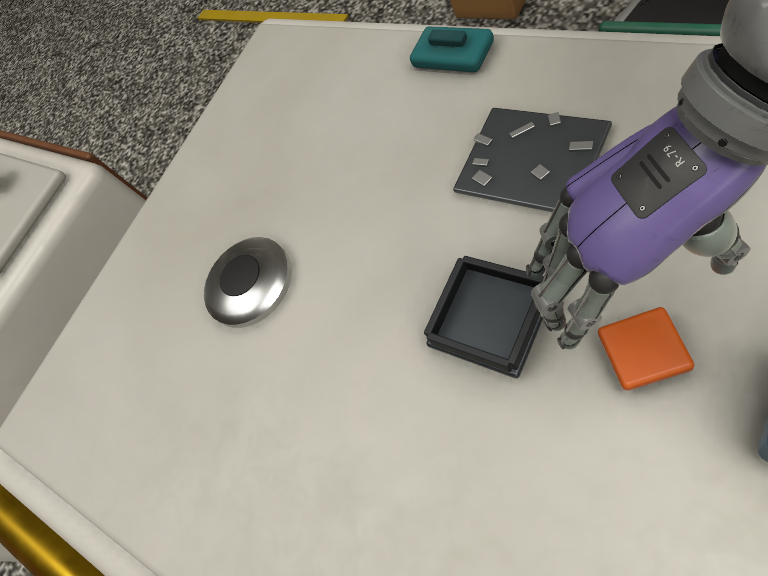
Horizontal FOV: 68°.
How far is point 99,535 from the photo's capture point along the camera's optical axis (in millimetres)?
667

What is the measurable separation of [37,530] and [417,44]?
834mm

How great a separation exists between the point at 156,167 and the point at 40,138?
2.742ft

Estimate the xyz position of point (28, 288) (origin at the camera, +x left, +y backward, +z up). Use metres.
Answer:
(0.669, -1.081, -0.001)

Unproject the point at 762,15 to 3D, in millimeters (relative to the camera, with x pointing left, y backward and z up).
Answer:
(-154, -233, 111)

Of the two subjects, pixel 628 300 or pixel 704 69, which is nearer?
pixel 704 69

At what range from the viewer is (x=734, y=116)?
0.840 ft

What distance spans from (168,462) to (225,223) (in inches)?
12.35

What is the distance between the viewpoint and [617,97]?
63.1 cm

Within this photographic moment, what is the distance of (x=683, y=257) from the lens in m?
0.530

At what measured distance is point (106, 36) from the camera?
2790 mm

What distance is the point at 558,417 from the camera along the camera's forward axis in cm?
51.1

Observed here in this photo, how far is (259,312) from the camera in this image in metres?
0.673

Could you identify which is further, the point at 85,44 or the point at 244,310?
the point at 85,44

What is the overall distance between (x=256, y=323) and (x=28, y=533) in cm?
45.4

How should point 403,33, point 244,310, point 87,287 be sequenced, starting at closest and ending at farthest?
1. point 244,310
2. point 403,33
3. point 87,287

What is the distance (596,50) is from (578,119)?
107 mm

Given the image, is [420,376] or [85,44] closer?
[420,376]

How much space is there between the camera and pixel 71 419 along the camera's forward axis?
2.386ft

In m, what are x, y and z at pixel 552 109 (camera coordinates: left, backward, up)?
(-0.193, -0.657, 0.204)

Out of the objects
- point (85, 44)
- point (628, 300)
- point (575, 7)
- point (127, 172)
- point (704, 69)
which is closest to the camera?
point (704, 69)

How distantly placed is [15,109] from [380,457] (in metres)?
3.071

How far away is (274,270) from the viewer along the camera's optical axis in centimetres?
68.4
